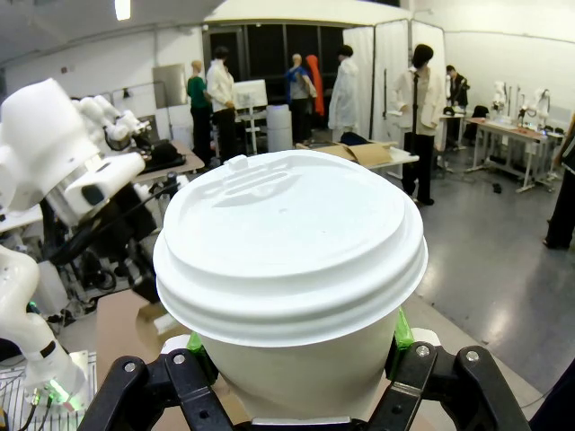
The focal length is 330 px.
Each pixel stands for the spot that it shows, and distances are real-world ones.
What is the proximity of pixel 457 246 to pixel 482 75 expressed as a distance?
397.1 centimetres

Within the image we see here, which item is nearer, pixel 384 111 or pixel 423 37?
pixel 423 37

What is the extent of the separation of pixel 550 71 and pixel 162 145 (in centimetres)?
534.7

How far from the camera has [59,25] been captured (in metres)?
3.34

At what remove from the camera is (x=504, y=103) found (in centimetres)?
406.3

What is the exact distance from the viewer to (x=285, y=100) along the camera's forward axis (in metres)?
5.75

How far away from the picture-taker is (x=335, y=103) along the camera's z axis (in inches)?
143.61

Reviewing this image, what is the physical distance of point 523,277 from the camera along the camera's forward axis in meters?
2.18

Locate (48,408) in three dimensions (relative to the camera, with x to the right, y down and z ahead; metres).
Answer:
(-0.645, 0.502, 0.603)

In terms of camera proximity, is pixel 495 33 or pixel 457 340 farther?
pixel 495 33

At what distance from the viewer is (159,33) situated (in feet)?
16.71

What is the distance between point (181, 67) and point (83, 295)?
4.94 meters

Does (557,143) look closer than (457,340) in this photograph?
No

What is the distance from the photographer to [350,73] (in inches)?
135.37

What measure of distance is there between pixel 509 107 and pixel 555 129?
2.986 ft

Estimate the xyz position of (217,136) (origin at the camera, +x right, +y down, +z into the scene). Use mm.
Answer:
(-980, -1204, 4395)

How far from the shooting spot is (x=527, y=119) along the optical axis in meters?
3.68

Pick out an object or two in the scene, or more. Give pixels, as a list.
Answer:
- large white cup (290,259)
